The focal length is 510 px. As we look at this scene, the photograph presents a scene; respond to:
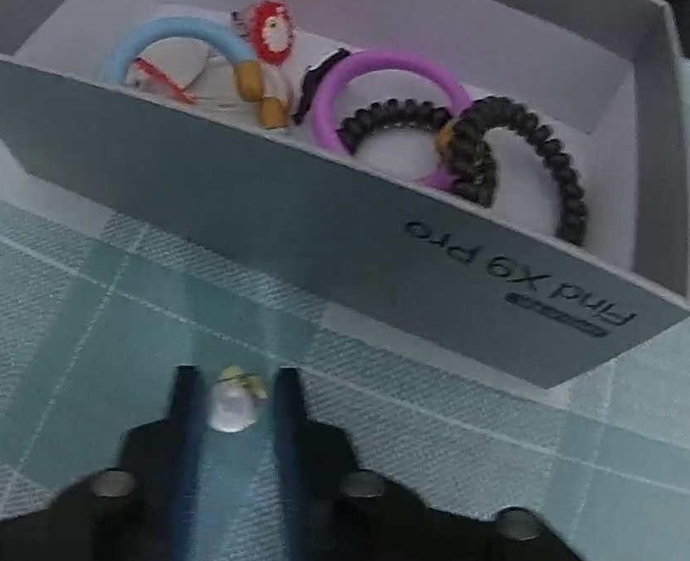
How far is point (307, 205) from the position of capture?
97 millimetres

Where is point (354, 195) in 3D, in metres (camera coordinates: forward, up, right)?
(0.088, 0.014, 0.002)

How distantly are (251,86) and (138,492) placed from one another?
11.6 cm

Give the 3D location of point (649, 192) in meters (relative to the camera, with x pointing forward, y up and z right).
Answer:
(0.109, 0.019, 0.076)

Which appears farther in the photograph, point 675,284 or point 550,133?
point 550,133

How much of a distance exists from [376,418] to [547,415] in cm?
4.8

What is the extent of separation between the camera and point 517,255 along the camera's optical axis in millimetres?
85

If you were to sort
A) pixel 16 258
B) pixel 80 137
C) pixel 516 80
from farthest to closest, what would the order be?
1. pixel 516 80
2. pixel 16 258
3. pixel 80 137

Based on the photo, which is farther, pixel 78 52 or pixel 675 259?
pixel 78 52

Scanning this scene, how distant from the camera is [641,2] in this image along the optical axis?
0.378 ft

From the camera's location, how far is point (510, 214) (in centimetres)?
14.9

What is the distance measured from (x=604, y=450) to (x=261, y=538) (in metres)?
0.096

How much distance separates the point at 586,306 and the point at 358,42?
125mm

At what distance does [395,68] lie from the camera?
157 millimetres

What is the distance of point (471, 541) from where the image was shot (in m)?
0.073

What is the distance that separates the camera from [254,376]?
0.130 metres

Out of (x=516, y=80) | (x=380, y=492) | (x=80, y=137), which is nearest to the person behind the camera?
(x=380, y=492)

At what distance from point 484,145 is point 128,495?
135 millimetres

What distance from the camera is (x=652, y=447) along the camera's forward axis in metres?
0.128

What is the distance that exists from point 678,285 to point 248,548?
11.0 centimetres

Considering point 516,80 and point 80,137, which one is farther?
point 516,80

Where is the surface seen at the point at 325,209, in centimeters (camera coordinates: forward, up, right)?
(9.6, 1.3, -0.3)

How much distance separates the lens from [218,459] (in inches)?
4.76
